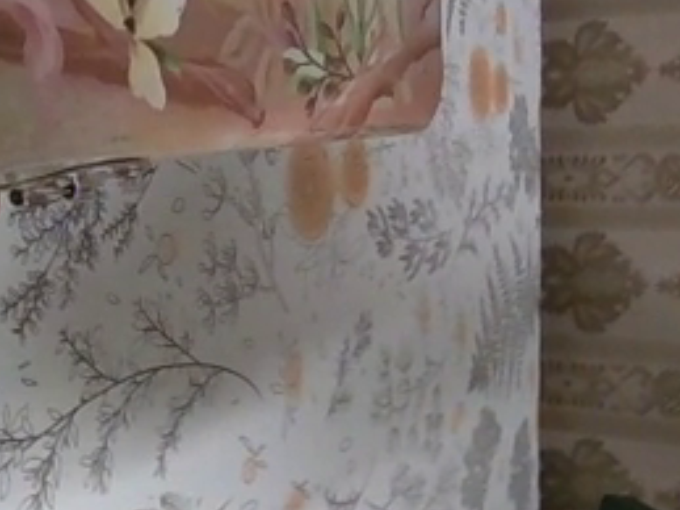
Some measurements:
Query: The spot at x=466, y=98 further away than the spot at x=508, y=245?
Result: No.
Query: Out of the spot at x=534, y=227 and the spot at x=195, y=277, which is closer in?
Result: The spot at x=195, y=277.
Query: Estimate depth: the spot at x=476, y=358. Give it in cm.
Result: About 56.9 cm.
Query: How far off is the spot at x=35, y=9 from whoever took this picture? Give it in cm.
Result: About 10.8 cm.
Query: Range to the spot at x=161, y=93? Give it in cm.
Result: About 13.0 cm.
